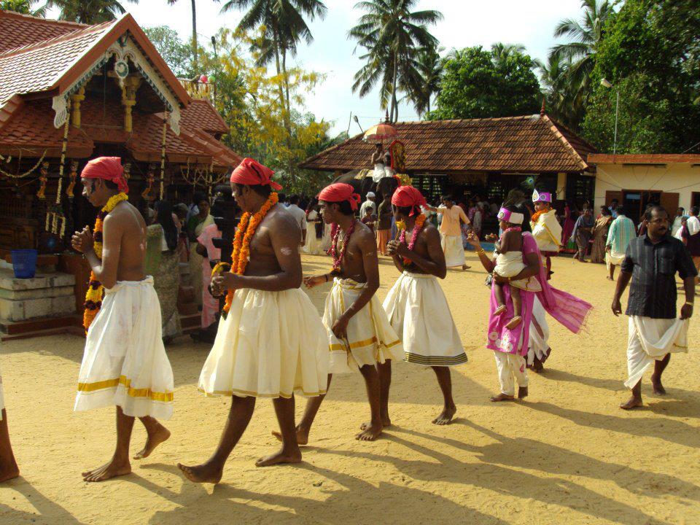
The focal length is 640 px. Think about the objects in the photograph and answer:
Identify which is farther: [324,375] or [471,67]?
[471,67]

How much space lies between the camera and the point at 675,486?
4012 millimetres

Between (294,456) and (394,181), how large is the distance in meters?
14.1

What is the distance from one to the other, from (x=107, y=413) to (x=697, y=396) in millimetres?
5272

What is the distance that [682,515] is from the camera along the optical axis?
3631 mm

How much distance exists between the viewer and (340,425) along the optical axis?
508cm

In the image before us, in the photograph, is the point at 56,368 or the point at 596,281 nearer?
the point at 56,368

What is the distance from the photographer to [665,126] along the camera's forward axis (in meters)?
24.5

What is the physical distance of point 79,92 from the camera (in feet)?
28.4

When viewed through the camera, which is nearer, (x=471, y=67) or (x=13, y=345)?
(x=13, y=345)

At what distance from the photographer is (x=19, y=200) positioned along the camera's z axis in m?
9.77

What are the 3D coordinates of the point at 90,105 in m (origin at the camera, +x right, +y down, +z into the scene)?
(-3.89, -2.36, 9.53)

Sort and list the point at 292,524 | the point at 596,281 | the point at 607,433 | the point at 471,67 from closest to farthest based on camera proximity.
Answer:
1. the point at 292,524
2. the point at 607,433
3. the point at 596,281
4. the point at 471,67

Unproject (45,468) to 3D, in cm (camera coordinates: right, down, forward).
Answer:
(-195, 132, 407)

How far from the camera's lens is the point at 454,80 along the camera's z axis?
32.2m

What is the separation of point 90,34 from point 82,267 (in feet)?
11.1

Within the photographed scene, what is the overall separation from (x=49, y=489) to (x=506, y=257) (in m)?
4.00

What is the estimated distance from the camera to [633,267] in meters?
5.82

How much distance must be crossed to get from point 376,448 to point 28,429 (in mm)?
2659

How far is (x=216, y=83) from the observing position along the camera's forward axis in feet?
97.7

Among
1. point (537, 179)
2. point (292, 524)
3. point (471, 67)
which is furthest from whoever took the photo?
point (471, 67)

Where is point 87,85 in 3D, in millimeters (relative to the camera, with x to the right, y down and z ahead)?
(-3905, -2634, 9461)

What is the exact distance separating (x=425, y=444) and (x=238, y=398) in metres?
1.60
